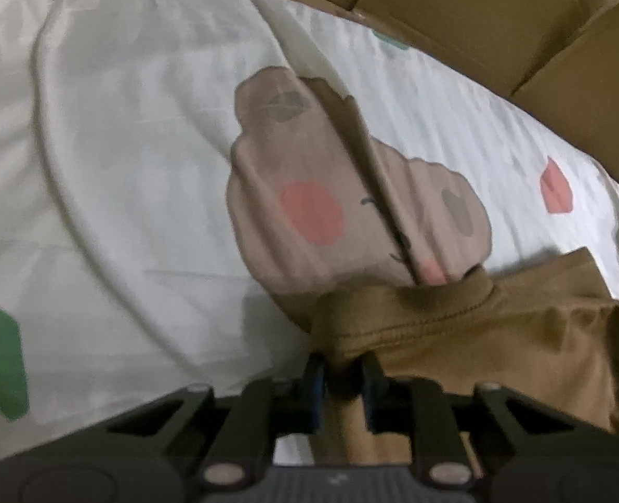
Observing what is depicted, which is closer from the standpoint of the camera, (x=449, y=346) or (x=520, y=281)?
(x=449, y=346)

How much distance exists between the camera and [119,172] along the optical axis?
177 millimetres

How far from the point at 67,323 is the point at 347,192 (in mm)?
167

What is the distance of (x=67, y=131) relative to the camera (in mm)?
173

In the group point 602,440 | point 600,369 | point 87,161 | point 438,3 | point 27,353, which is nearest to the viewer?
point 602,440

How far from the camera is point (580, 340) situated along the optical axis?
220mm

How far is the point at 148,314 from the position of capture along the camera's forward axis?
0.159 m

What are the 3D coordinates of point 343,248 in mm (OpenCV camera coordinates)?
(18, -2, 209)

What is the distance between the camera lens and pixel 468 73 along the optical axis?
1.259 feet

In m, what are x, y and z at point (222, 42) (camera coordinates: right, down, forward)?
(-0.064, -0.149, 0.240)

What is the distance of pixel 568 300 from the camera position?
0.212 m

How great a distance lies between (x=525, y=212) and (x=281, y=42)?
0.241m

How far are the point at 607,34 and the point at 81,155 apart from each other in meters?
0.472

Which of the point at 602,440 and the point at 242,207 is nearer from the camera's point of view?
the point at 602,440

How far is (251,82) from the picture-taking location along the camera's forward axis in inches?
9.23

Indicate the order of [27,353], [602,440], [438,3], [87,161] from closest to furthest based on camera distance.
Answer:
[602,440] < [27,353] < [87,161] < [438,3]

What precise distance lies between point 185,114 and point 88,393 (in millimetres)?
156

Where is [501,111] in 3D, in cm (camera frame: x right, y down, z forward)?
(19.7, -14.9, 34.6)

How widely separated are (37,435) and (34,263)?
7.8 cm

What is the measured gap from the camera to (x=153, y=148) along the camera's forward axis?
0.190 metres

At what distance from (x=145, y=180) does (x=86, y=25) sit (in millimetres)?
147

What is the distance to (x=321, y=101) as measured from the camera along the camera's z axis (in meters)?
0.248

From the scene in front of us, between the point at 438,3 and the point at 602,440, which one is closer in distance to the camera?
the point at 602,440
